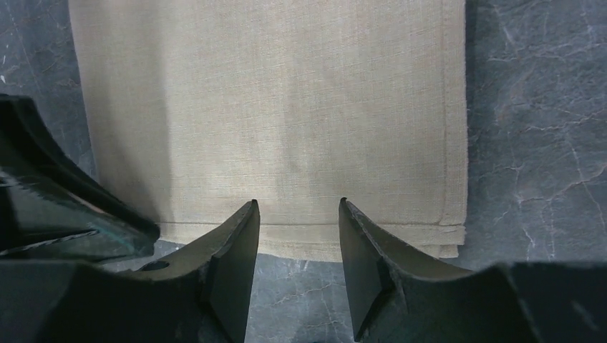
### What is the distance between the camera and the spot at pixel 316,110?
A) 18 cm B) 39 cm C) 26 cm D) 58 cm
A

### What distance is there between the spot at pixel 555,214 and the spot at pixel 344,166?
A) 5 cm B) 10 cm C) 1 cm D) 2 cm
B

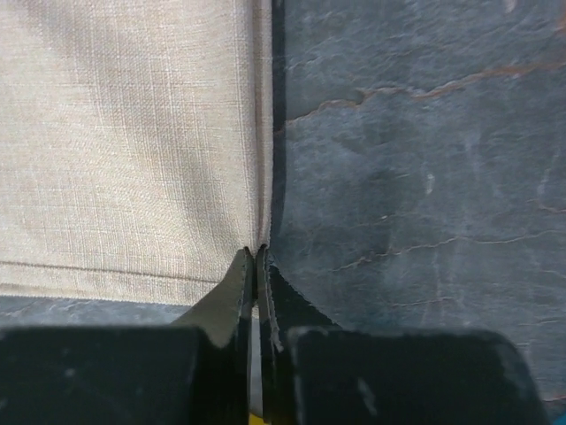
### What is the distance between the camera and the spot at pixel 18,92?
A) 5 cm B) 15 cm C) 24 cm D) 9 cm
B

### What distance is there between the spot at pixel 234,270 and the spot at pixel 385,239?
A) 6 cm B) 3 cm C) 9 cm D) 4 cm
A

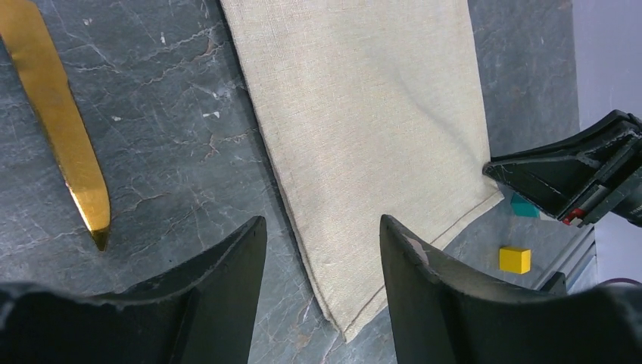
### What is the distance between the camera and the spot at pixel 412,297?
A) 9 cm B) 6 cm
A

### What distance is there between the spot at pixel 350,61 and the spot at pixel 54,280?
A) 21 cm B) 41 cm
A

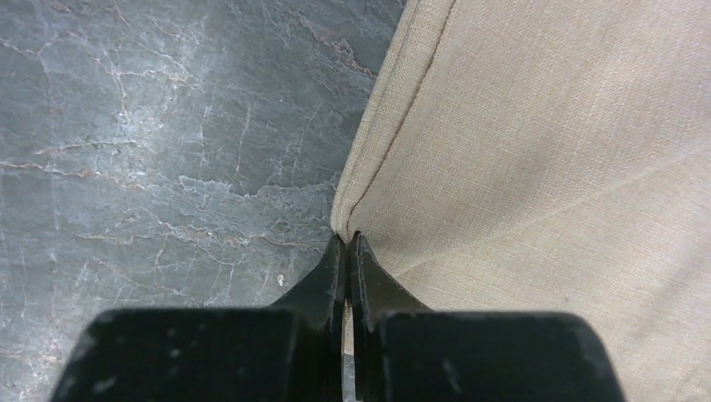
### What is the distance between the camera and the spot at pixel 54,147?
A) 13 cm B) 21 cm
A

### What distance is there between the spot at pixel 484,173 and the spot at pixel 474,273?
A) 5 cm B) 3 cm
A

